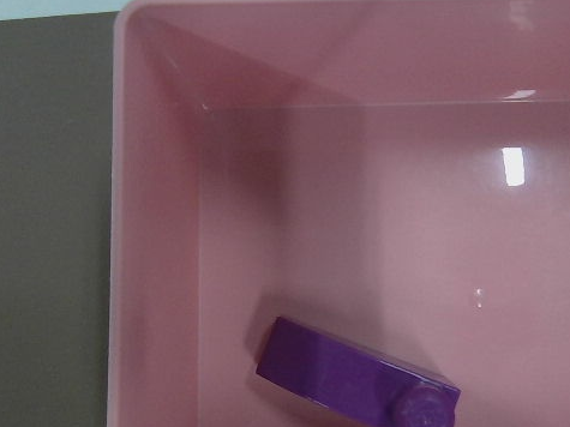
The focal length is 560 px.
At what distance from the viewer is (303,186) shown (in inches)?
12.32

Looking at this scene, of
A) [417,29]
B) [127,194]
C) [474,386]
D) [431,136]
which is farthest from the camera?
[431,136]

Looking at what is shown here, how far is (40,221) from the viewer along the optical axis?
32.2cm

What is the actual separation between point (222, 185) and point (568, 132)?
0.642 ft

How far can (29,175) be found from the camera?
32.6 centimetres

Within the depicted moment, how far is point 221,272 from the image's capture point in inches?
12.16

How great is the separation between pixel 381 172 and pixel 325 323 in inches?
3.52

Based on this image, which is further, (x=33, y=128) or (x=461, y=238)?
(x=33, y=128)

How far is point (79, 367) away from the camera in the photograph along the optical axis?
1.008 feet

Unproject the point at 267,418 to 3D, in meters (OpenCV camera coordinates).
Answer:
(-0.010, 0.110, 0.295)

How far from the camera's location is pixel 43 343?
31.1 centimetres

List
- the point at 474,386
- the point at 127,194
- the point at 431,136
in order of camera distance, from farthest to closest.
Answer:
the point at 431,136, the point at 474,386, the point at 127,194

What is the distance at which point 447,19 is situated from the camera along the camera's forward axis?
0.233m

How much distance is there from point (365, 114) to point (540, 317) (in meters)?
0.147

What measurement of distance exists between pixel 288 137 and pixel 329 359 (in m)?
0.126

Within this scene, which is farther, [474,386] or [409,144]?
[409,144]

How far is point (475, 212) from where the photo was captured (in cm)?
30.3

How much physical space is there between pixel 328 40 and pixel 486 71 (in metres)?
0.086

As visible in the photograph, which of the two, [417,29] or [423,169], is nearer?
[417,29]

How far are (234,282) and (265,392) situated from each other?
62mm

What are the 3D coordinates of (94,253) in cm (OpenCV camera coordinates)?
(-10.6, 2.3, 31.6)

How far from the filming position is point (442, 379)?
0.290 meters

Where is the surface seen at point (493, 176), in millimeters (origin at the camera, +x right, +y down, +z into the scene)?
(116, -20, 305)
